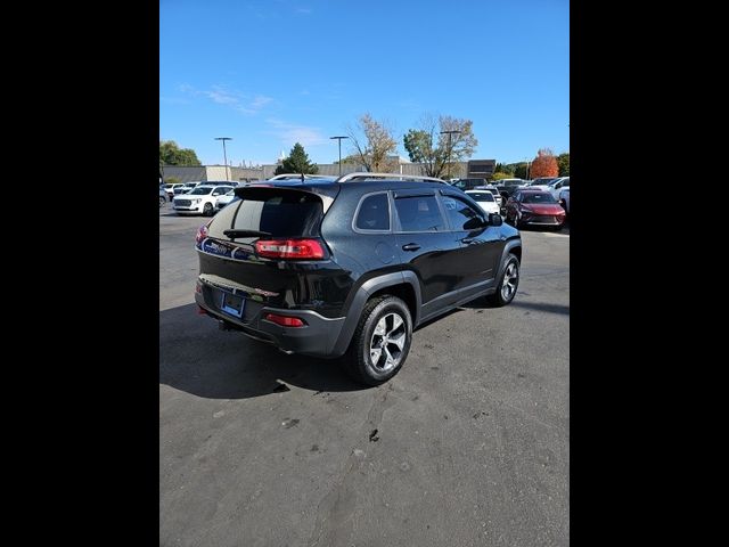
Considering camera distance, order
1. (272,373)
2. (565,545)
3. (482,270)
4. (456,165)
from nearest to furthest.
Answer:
1. (565,545)
2. (272,373)
3. (482,270)
4. (456,165)

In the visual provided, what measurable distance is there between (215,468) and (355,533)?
3.31 feet

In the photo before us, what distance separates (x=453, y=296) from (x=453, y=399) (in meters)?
1.42

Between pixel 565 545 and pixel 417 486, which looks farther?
pixel 417 486

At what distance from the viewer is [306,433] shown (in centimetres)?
280

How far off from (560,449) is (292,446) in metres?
1.78

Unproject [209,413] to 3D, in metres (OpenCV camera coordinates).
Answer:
(-1.21, 1.09, 3.08)

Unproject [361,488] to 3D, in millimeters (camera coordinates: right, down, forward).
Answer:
(-16, 1237, 2277)

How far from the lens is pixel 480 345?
14.1 ft

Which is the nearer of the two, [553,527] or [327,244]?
[553,527]

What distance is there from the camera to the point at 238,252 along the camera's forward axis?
316 cm

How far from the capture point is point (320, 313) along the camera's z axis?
2.99 metres

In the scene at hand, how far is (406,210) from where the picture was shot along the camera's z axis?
3.83m

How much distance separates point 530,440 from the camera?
269 cm

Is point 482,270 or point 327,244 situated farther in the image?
point 482,270

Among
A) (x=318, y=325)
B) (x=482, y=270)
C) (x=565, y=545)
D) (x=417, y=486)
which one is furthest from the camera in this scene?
(x=482, y=270)

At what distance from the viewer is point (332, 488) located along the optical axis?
2.28 m

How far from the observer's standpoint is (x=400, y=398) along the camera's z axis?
3.25m

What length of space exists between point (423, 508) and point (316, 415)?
45.1 inches

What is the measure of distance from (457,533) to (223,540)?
1160 millimetres

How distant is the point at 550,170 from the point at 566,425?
6237cm

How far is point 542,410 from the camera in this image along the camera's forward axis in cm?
304

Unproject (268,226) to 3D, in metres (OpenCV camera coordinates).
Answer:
(-0.77, -0.38, 3.18)
